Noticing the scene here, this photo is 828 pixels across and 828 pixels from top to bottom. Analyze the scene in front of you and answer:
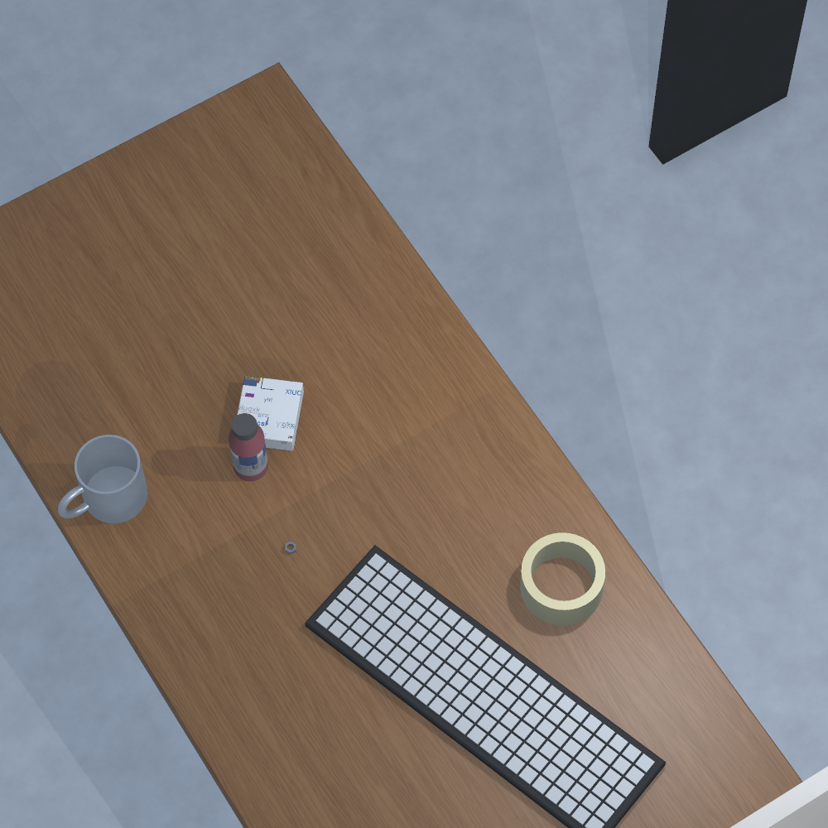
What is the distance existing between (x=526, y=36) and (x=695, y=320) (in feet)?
2.10

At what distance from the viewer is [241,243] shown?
3.23 metres

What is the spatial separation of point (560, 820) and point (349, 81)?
1.92 metres

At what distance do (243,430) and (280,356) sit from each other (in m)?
0.20

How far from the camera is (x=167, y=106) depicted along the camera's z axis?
14.564 feet

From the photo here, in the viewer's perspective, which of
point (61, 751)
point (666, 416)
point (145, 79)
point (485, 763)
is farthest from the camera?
point (145, 79)

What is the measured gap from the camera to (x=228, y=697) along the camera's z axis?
9.690ft

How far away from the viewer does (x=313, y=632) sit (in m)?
2.99

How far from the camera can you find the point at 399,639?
2.97 m

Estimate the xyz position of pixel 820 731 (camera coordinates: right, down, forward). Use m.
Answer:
(0.629, 0.491, 3.903)

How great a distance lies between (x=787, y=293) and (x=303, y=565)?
4.902ft

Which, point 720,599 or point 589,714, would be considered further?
point 720,599

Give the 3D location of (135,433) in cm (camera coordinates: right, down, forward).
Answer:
(-34.3, 2.4, 311.1)

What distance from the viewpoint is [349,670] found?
2.97m

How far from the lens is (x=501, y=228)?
4.32 metres

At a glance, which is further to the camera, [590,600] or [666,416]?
[666,416]

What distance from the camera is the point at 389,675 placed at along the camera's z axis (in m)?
2.95

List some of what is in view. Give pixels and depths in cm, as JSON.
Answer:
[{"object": "keyboard", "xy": [484, 695], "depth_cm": 293.3}, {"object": "mug", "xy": [108, 481], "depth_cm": 307.7}]
